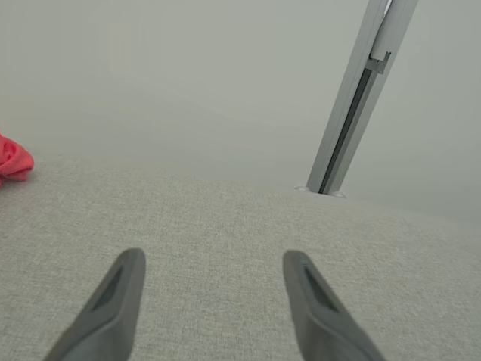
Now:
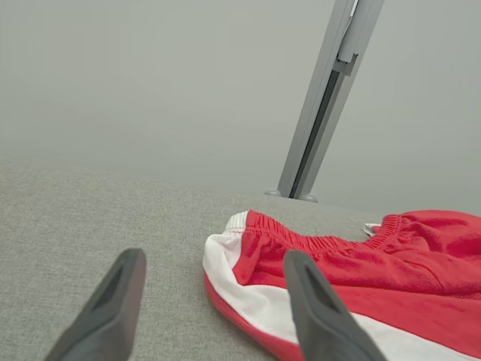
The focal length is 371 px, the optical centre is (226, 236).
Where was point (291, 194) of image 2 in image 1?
[320, 189]
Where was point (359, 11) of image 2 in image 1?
[393, 10]
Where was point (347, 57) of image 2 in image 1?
[380, 56]
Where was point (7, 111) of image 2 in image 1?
[50, 107]
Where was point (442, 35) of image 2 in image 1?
[477, 34]
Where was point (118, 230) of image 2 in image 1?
[161, 217]
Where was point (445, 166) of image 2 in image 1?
[477, 166]
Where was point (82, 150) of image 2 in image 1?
[118, 146]
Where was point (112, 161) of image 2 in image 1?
[147, 156]
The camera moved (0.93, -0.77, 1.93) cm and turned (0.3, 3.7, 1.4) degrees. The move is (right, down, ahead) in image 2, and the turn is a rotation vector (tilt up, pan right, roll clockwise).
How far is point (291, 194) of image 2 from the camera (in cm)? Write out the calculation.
Same point in image 1: (320, 189)
Lens distortion: small
Corrected for the turn = (320, 189) rotated by (-0.3, -3.7, -1.4) degrees = (294, 190)
Disparity in y = 190 - 194 = -4 px, too small to triangulate
Estimated depth ≈ 76.4 cm
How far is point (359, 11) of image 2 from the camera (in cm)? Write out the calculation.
Same point in image 1: (393, 10)
Lens distortion: too large to triangulate
Estimated depth ≈ 57.3 cm
